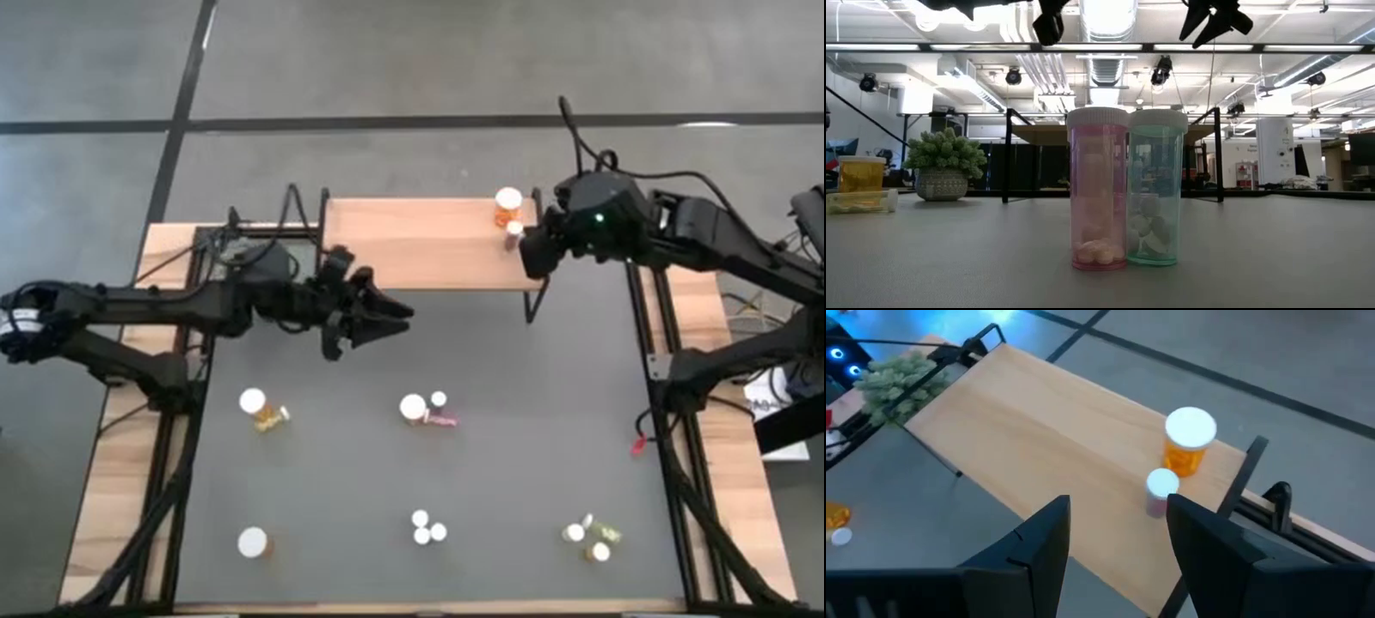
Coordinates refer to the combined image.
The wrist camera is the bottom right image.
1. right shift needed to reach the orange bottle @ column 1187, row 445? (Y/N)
Y
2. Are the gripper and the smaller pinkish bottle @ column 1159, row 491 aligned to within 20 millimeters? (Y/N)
N
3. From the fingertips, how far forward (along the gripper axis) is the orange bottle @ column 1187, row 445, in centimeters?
It's 13.6 centimeters.
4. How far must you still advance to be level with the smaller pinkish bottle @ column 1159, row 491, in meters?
Roughly 0.109 meters.
